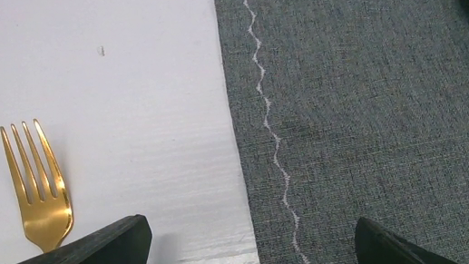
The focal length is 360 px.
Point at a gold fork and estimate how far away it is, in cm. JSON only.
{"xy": [44, 203], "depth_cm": 17.2}
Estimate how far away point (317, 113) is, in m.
0.196
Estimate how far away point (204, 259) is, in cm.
16.9
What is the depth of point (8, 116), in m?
0.192
